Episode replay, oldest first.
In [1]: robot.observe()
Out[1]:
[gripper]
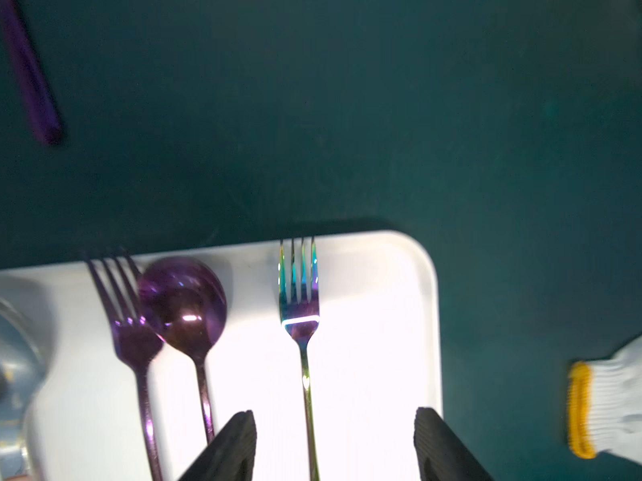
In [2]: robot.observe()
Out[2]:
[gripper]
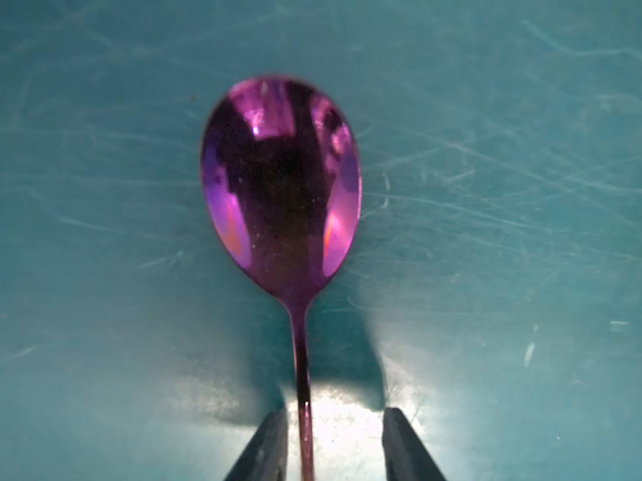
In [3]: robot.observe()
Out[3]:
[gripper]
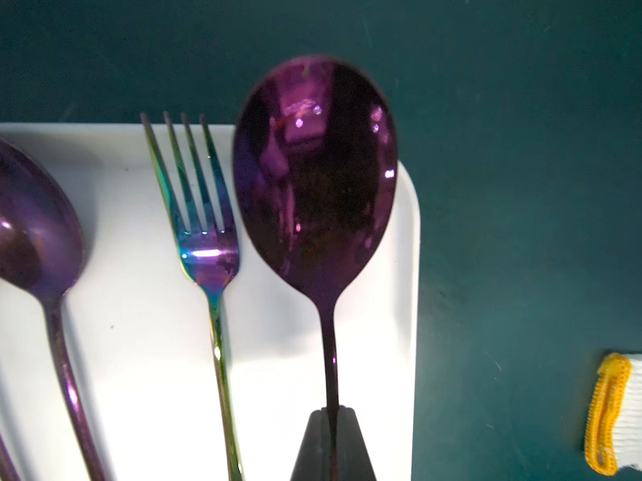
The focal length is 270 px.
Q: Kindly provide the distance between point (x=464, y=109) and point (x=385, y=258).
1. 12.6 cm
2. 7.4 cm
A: 2. 7.4 cm
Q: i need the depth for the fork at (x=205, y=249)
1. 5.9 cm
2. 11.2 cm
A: 2. 11.2 cm
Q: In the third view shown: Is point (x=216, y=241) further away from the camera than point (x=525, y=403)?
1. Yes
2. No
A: 2. No
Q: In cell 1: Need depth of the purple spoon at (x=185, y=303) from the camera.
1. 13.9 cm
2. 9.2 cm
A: 1. 13.9 cm
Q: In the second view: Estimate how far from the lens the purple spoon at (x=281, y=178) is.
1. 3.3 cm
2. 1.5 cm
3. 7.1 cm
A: 3. 7.1 cm
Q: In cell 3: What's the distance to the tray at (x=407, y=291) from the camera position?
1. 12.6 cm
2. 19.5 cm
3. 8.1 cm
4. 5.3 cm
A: 1. 12.6 cm
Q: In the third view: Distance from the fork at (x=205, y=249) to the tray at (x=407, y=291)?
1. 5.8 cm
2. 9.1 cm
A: 2. 9.1 cm
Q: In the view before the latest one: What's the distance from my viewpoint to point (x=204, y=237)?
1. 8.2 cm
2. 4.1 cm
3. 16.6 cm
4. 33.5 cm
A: 1. 8.2 cm
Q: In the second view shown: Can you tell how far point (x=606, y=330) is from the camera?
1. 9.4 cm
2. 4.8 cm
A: 1. 9.4 cm
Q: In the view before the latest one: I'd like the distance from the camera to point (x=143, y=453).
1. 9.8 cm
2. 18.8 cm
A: 1. 9.8 cm
